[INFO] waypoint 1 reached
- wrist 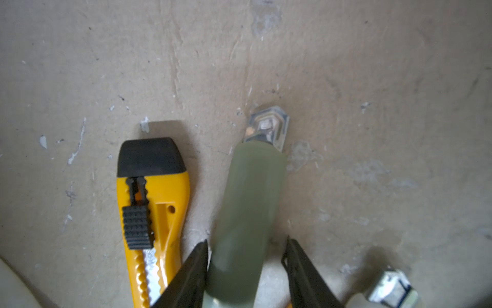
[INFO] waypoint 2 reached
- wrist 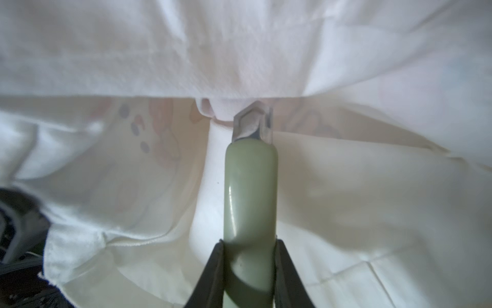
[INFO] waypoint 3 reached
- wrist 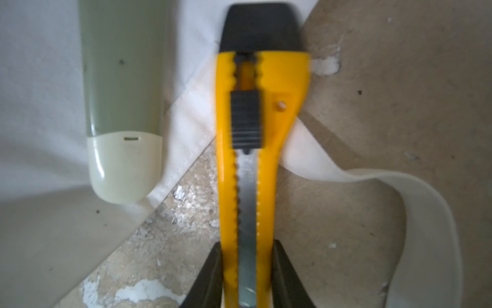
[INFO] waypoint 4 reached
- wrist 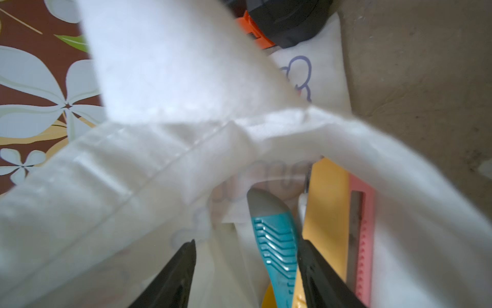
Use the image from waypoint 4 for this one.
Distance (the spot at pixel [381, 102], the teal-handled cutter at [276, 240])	13.3 cm.
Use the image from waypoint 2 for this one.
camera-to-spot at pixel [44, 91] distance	4.5 cm.
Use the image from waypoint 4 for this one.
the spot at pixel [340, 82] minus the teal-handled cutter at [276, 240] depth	3.2 cm.
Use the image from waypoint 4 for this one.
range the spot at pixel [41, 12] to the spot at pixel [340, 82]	56.1 cm.
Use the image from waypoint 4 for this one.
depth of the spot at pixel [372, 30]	14.9 cm.
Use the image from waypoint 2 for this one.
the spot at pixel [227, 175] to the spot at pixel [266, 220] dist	2.5 cm.
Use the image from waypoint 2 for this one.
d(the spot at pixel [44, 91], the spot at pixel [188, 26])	4.2 cm.
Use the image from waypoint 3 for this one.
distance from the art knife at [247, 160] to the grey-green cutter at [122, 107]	5.9 cm.
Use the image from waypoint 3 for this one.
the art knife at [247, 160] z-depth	7.8 cm.
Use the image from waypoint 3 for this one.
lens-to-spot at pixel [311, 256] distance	9.7 cm.
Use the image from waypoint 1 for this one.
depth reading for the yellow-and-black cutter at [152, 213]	9.2 cm.
